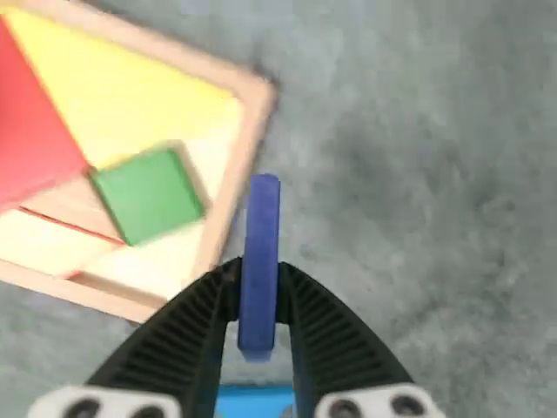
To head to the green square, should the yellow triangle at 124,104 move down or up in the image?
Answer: down
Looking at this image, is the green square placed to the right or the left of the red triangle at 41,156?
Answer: right
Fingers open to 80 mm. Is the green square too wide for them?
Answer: no
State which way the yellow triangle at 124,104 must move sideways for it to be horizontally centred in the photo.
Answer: right
